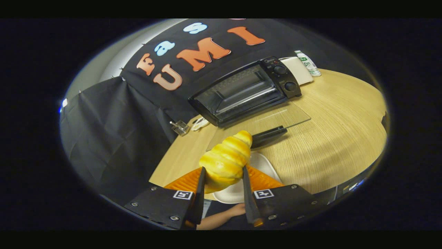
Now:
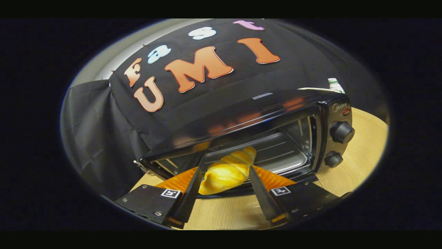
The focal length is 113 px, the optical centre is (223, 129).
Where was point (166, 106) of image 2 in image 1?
[184, 83]
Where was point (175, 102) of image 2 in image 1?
[191, 78]
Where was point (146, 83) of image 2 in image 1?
[163, 70]
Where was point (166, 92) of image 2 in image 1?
[183, 73]
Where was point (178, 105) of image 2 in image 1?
[195, 81]
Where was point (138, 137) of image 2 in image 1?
[164, 113]
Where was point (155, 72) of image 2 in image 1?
[168, 60]
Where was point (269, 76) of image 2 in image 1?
[260, 51]
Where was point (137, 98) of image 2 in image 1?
[157, 82]
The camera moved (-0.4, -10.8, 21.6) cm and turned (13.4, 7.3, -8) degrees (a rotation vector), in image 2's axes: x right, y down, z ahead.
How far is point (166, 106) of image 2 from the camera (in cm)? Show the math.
In image 1: (184, 83)
Lens distortion: too large to triangulate
Depth ≈ 73.9 cm
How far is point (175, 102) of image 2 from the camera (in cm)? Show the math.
In image 1: (191, 78)
Lens distortion: too large to triangulate
Depth ≈ 71.7 cm
